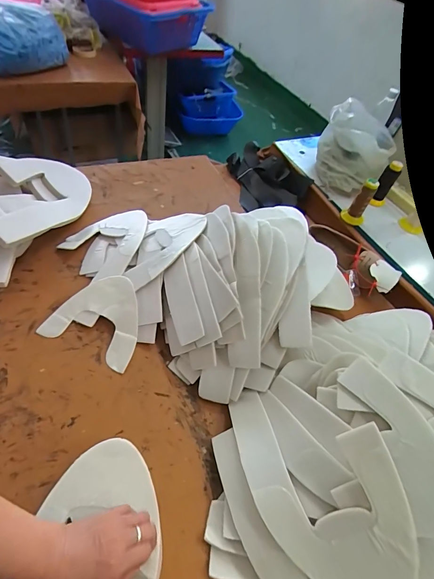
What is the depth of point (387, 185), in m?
0.890
